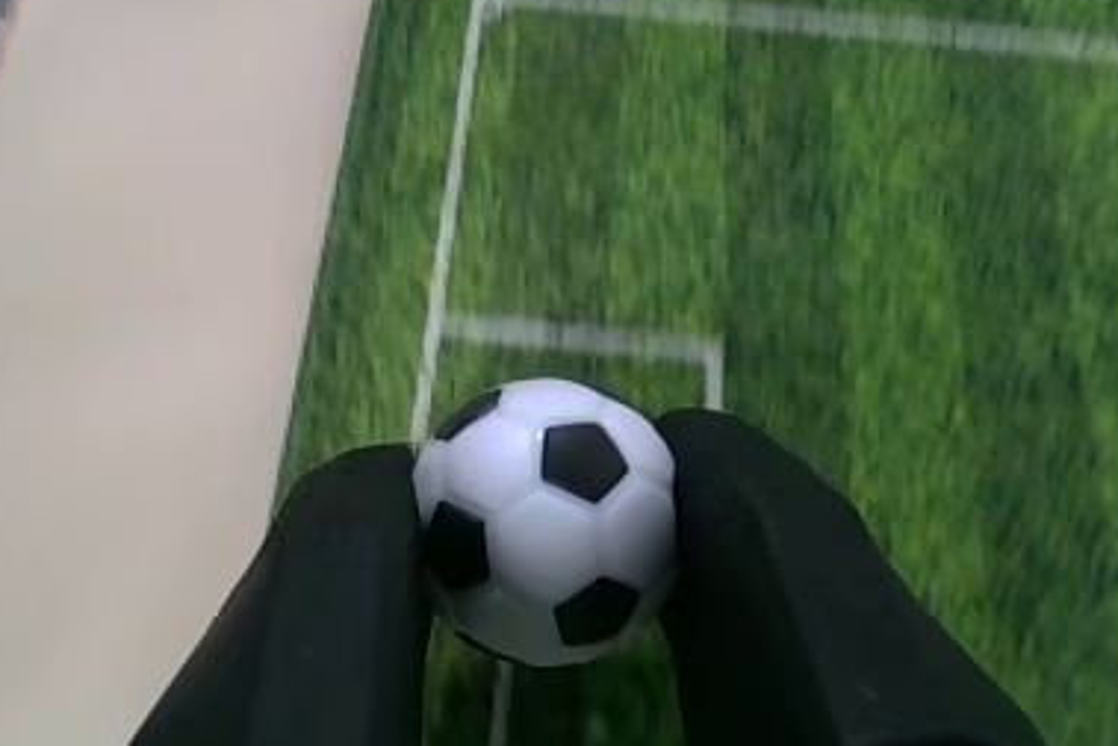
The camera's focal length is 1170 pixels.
**Question:** the soccer ball located at (553, 514) how wide
**Answer:** 19 millimetres

**Question:** From this vantage point, how far off is the soccer ball located at (553, 514)?
**Answer:** 83 millimetres

